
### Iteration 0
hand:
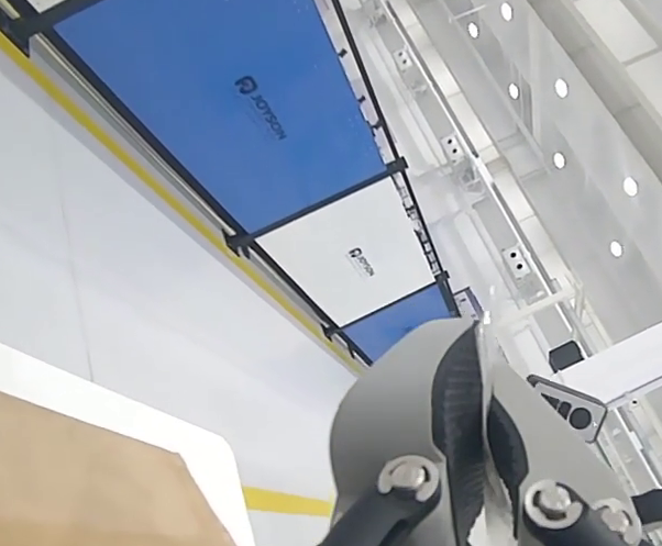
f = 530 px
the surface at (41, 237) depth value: 1.84 m
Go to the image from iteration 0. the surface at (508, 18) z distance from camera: 7.39 m

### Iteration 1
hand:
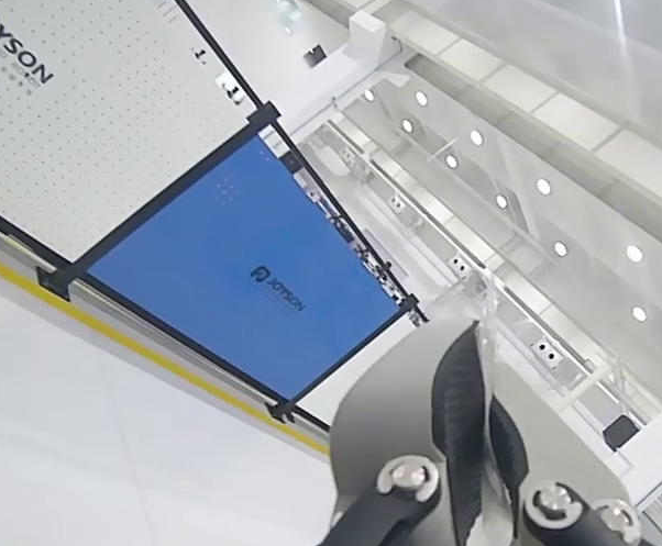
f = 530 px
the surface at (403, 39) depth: 7.83 m
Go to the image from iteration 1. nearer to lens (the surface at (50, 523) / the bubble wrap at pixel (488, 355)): the bubble wrap at pixel (488, 355)

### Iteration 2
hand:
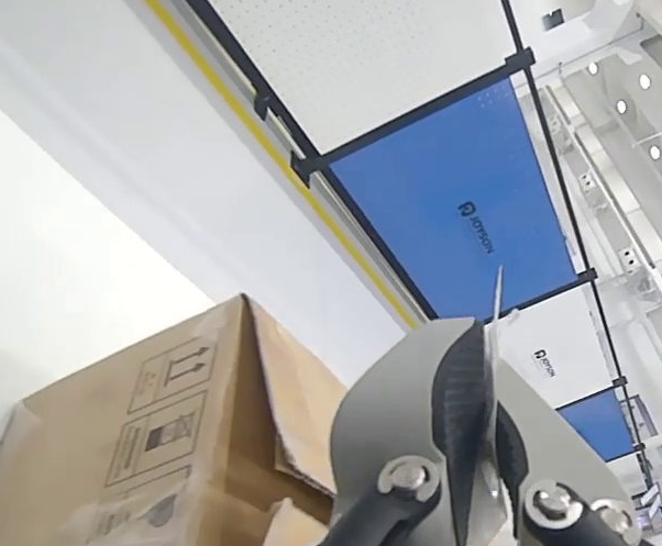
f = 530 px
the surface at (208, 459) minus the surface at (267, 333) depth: -0.06 m
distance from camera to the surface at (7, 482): 0.29 m
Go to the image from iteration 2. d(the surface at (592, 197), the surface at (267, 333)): 8.15 m
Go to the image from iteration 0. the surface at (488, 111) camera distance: 7.74 m
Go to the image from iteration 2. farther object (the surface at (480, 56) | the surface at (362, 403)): the surface at (480, 56)
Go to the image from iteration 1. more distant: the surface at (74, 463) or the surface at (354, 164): the surface at (354, 164)
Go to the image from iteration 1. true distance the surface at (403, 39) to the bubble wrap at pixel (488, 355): 8.43 m
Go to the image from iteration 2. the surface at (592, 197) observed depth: 7.37 m
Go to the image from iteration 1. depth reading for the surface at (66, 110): 2.17 m
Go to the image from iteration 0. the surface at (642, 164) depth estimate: 5.48 m
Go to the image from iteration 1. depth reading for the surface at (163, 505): 1.87 m
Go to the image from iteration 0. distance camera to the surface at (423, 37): 8.08 m
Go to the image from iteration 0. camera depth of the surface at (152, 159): 2.84 m
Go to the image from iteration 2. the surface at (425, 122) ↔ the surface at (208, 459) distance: 2.38 m
